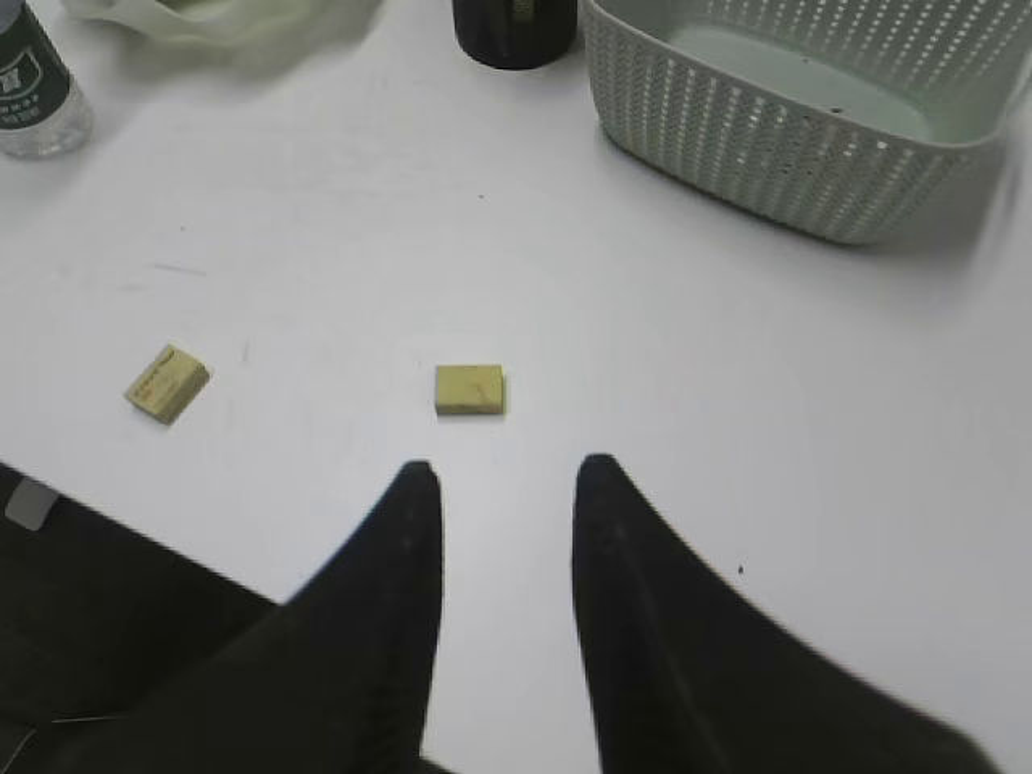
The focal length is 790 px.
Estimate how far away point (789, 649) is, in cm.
7.2
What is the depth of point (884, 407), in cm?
36.1
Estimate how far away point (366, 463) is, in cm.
35.1
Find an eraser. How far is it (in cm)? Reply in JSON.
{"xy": [470, 389], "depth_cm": 35.4}
